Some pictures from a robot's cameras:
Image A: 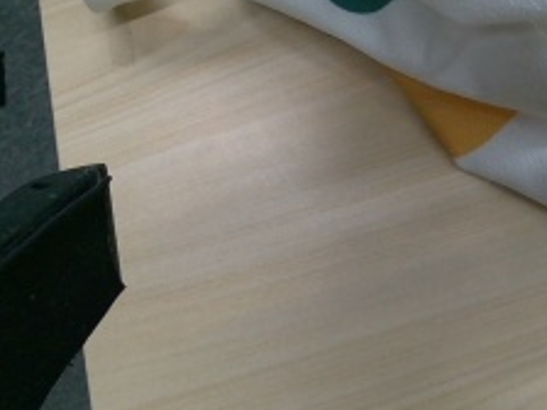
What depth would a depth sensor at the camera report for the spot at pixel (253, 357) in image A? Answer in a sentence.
The estimated depth of the spot at pixel (253, 357) in image A from the camera is 168mm.
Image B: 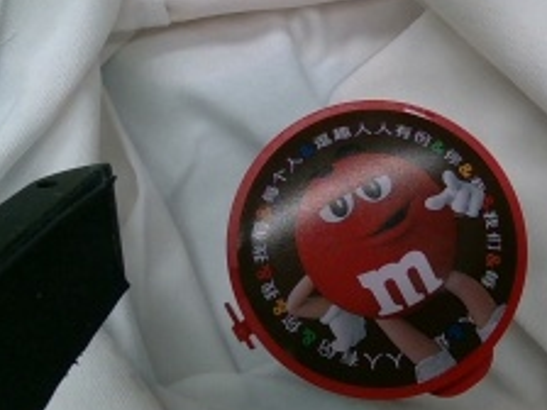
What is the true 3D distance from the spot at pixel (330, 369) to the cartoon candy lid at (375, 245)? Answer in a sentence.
A string stretched from the spot at pixel (330, 369) to the cartoon candy lid at (375, 245) would measure 26mm.
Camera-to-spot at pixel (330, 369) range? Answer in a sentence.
As far as I can tell, the spot at pixel (330, 369) is 106mm from the camera.
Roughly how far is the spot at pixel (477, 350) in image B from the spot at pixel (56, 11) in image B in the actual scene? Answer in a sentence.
The vector from the spot at pixel (477, 350) in image B to the spot at pixel (56, 11) in image B has a length of 153mm.
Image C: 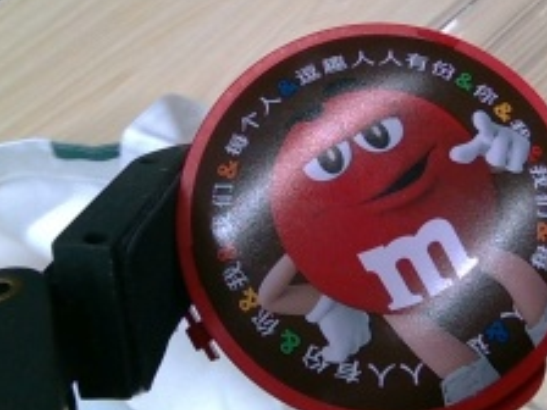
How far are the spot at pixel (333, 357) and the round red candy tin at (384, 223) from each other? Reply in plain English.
Straight-line distance, the spot at pixel (333, 357) to the round red candy tin at (384, 223): 22mm.
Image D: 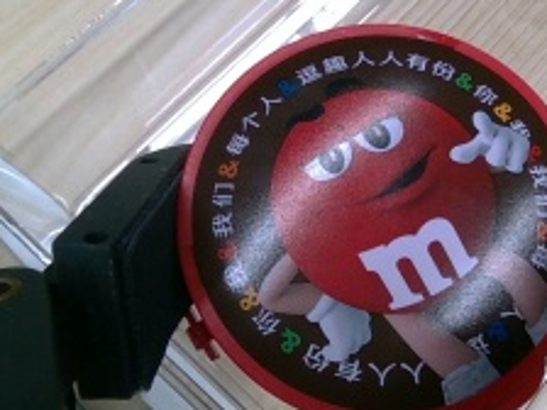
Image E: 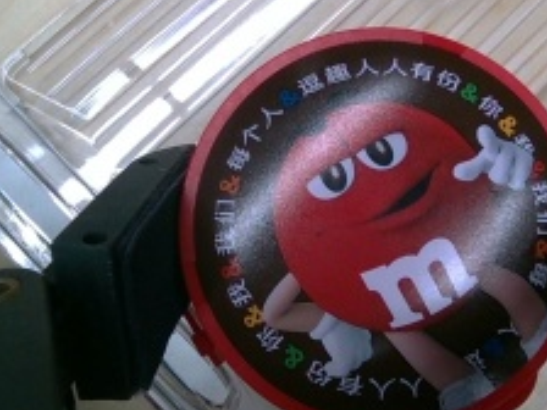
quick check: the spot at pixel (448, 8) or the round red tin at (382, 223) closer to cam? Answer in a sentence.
Depth-wise, of the spot at pixel (448, 8) and the round red tin at (382, 223), the nearer is the round red tin at (382, 223).
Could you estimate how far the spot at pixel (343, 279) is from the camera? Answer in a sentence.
In this image, the depth of the spot at pixel (343, 279) is roughly 76mm.
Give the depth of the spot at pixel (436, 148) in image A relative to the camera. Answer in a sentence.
As far as I can tell, the spot at pixel (436, 148) in image A is 170mm from the camera.
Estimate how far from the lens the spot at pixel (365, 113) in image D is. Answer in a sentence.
The spot at pixel (365, 113) in image D lies at roughly 79mm from the camera.
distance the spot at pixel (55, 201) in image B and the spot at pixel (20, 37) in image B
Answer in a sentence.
The 3D distance between the spot at pixel (55, 201) in image B and the spot at pixel (20, 37) in image B comes to 106mm.
